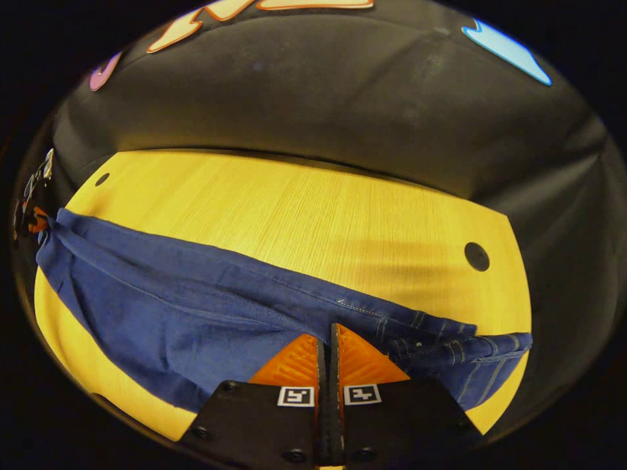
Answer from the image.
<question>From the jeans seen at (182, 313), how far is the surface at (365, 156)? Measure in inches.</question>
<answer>13.7</answer>
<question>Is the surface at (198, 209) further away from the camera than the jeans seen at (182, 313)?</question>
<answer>yes</answer>
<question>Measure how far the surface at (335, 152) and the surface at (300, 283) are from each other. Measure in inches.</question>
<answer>9.4</answer>
